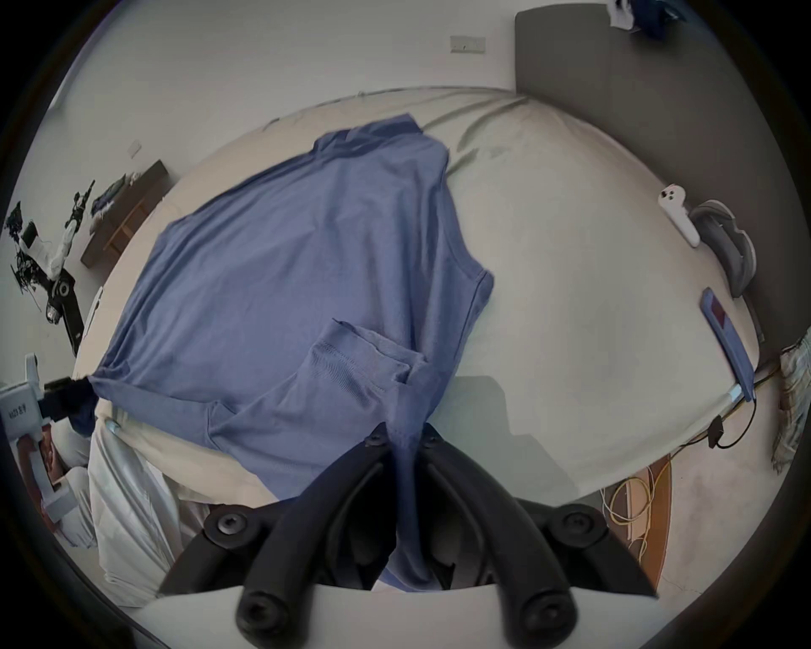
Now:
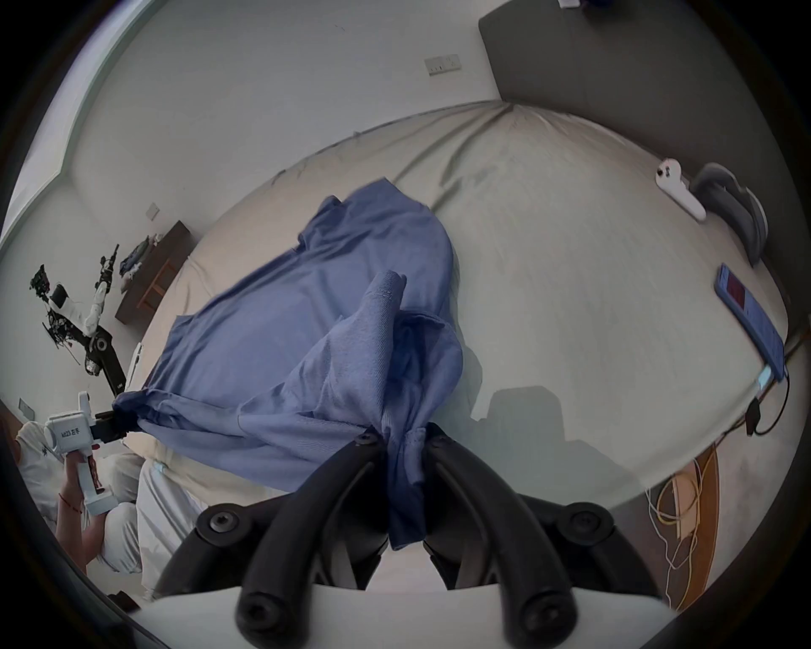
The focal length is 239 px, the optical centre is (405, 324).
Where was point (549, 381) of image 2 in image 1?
[560, 353]
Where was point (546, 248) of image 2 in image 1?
[558, 230]
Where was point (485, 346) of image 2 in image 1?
[499, 309]
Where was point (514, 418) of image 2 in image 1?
[527, 385]
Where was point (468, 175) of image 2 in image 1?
[484, 148]
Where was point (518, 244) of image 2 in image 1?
[532, 220]
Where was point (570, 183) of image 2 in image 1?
[581, 180]
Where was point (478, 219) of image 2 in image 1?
[493, 189]
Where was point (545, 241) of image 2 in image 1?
[557, 223]
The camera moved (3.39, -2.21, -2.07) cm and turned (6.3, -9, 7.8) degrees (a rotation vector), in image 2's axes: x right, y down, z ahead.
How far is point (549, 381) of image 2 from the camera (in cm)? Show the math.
Match in image 1: (560, 353)
Lens distortion: too large to triangulate
Estimated depth ≈ 14.9 cm
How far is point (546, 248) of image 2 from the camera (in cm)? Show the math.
Match in image 1: (558, 230)
Lens distortion: too large to triangulate
Estimated depth ≈ 21.1 cm
